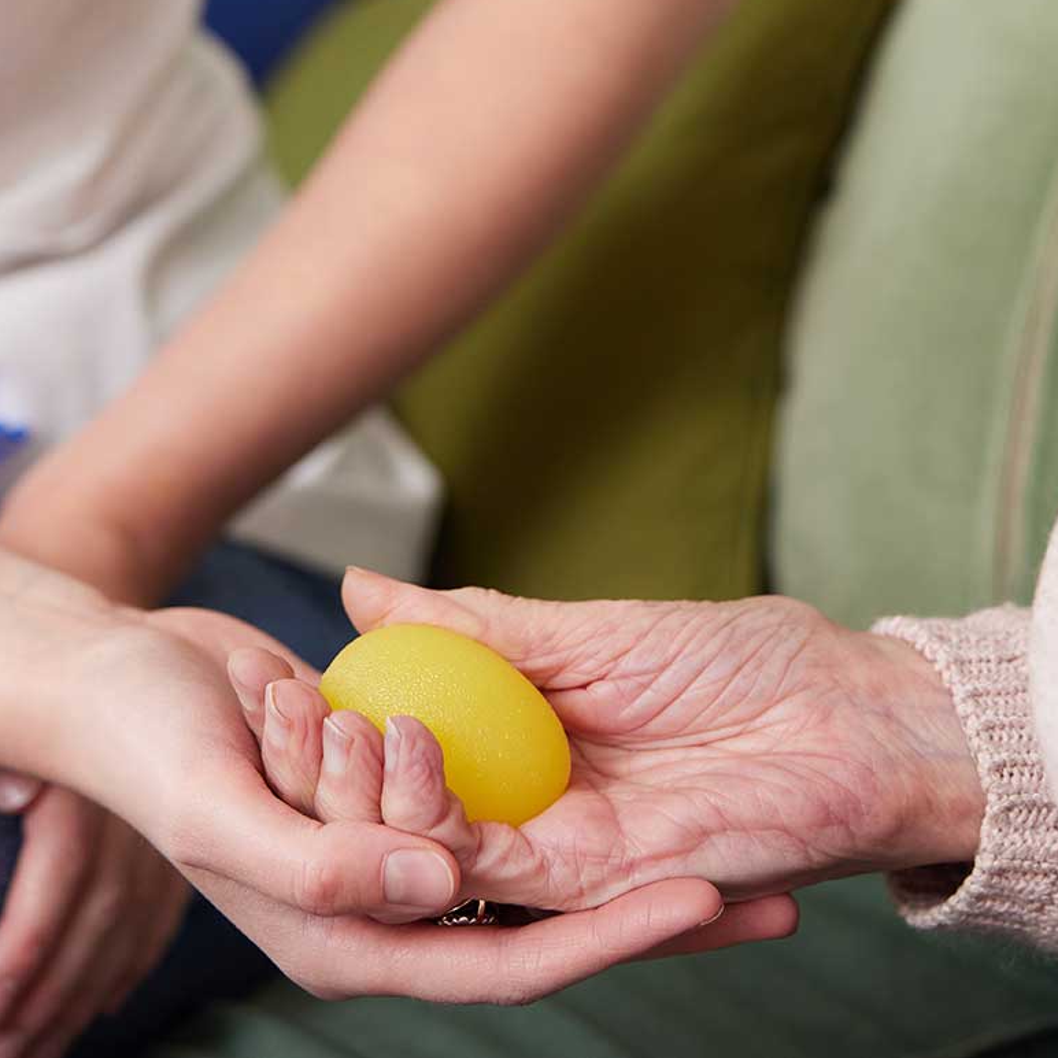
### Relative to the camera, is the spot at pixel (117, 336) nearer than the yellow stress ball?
no

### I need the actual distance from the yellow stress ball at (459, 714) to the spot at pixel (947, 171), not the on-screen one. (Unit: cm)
29 centimeters

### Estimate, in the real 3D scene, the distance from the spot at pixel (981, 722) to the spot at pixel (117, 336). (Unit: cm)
34 centimeters

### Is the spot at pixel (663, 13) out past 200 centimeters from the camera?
no

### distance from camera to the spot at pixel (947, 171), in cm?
75 centimeters

